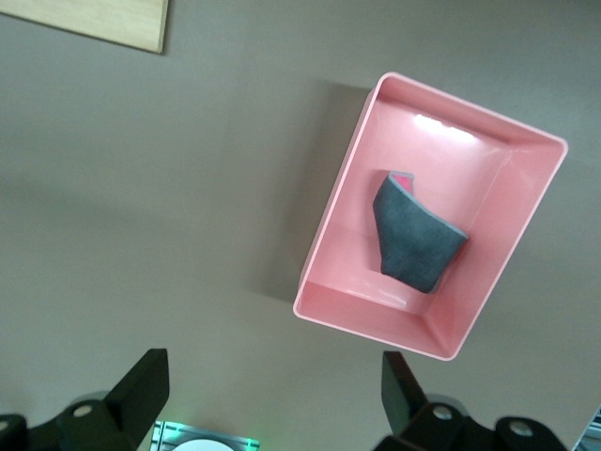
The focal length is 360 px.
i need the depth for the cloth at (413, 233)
21.2 inches
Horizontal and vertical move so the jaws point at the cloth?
right by 7.0 inches, up by 0.3 inches
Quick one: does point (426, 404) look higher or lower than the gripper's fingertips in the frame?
lower
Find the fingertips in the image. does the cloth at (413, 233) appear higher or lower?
higher
